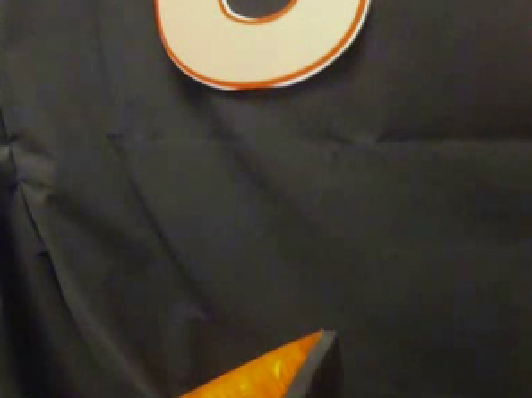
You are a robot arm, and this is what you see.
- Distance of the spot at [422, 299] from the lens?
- 0.430m.
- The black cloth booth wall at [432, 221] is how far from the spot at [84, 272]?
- 0.523m.
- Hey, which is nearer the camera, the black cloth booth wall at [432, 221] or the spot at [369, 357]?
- The black cloth booth wall at [432, 221].
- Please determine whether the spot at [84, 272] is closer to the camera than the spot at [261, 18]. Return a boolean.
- False
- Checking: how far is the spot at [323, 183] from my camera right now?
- 0.425m.
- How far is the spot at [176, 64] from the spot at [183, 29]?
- 0.046m.
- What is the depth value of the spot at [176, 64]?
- 0.466m.
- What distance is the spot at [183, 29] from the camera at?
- 0.438m.
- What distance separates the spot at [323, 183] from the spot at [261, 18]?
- 0.189m.
